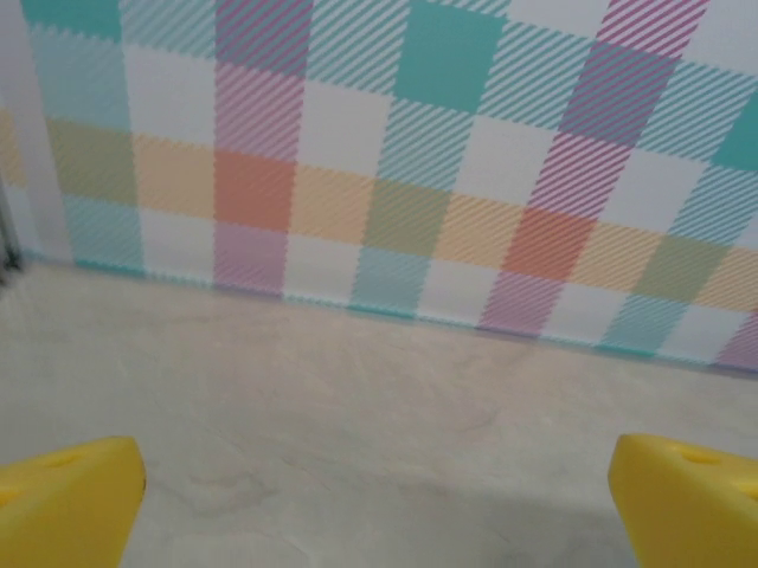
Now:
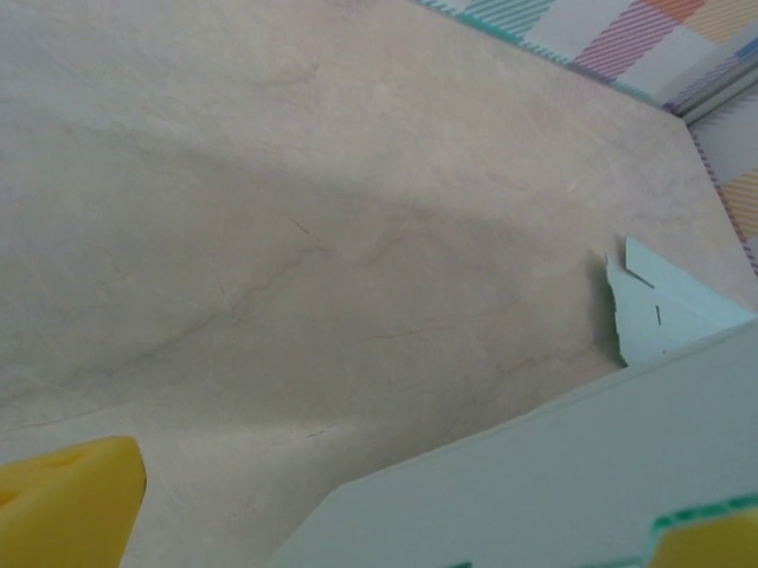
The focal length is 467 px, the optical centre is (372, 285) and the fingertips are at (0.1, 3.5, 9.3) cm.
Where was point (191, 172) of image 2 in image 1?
[427, 498]
